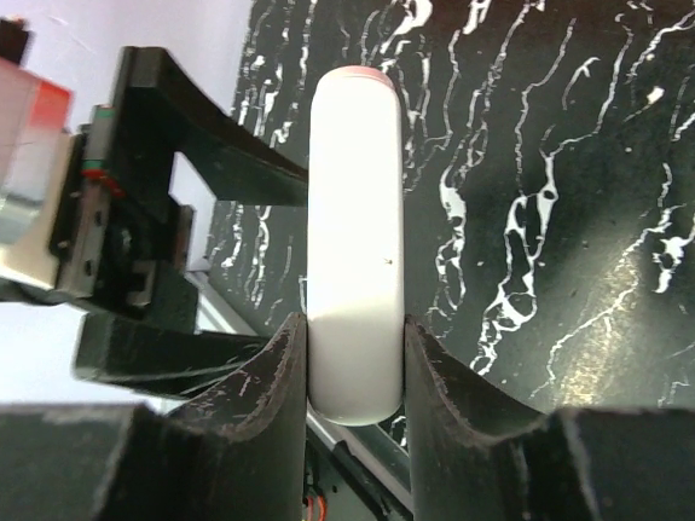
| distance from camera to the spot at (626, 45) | 8.8 inches |
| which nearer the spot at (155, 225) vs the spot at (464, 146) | The spot at (155, 225) |
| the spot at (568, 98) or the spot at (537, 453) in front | The spot at (537, 453) |
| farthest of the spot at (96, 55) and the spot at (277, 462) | The spot at (96, 55) |
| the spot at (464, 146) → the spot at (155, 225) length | 7.3 inches |
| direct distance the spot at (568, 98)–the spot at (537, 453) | 9.9 inches |
